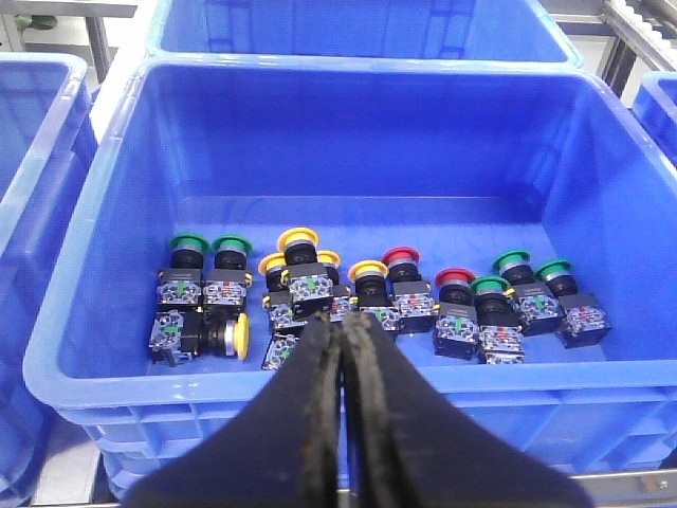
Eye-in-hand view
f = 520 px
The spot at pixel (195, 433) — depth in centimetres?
29.1 cm
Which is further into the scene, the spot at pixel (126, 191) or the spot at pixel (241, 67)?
the spot at pixel (241, 67)
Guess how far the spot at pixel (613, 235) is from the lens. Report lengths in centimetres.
45.5 cm
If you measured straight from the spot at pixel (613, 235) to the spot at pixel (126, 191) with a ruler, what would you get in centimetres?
40.2 cm
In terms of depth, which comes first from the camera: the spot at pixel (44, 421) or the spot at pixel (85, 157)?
the spot at pixel (44, 421)
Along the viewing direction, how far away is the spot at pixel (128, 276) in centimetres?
38.1 cm
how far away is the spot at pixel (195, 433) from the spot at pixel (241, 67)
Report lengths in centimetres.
30.9 cm
